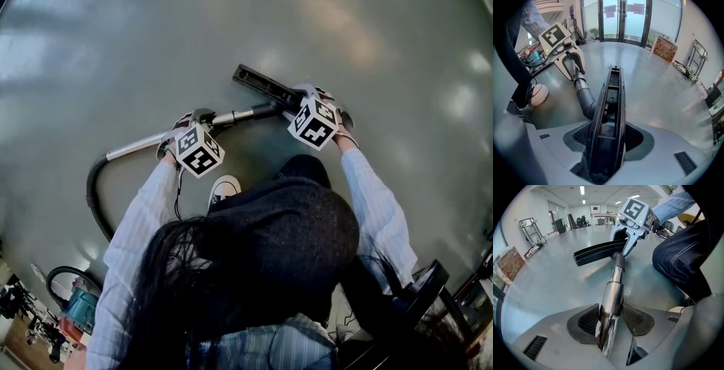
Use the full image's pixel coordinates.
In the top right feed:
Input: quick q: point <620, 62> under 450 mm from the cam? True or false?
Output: true
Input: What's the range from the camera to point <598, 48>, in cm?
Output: 69.0 cm
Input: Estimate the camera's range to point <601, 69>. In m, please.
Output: 0.288 m
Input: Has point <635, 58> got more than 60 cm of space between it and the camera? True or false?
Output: false
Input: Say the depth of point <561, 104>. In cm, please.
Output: 16.4 cm
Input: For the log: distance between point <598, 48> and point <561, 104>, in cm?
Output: 89.1 cm
